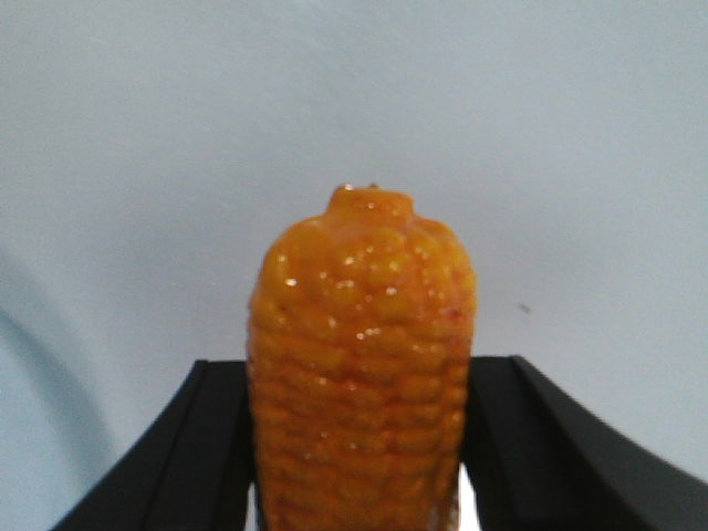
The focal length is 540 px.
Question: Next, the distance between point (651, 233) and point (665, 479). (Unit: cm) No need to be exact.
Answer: 12 centimetres

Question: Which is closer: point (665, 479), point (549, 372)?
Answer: Point (665, 479)

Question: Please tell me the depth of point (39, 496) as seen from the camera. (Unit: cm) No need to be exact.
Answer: 19 centimetres

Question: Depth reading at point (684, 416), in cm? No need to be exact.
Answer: 17 centimetres

